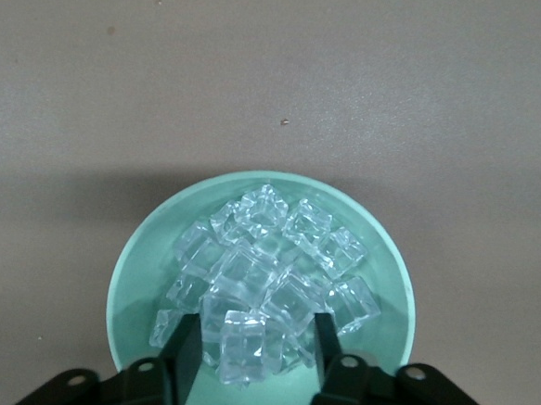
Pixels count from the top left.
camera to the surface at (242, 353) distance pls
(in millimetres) Somewhere near 179 millimetres.
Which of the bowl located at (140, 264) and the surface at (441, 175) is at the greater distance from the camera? Looks like the surface at (441, 175).
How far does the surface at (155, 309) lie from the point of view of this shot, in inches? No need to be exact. I'd estimate 7 inches.
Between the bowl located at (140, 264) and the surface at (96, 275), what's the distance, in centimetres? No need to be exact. About 6 centimetres, straight-line.
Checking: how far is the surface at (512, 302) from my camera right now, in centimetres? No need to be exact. Roughly 20 centimetres.
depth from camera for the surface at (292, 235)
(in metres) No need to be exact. It's about 0.18 metres away.
